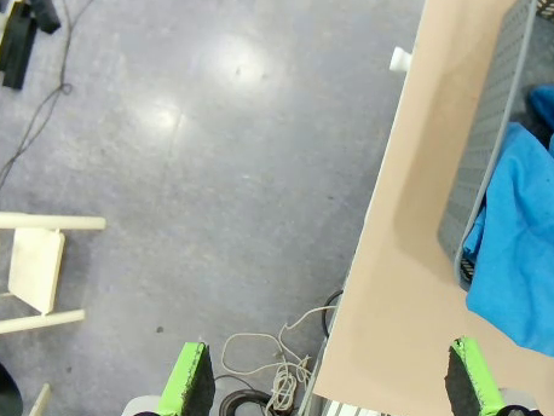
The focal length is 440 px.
- the surface at (88,148) / the surface at (246,324) distance: 0.81 m
- the surface at (88,148) depth: 1.43 m
- which nearer the surface at (335,327) vs the surface at (246,324): the surface at (335,327)
- lens-to-surface at (407,344) distance: 0.46 m
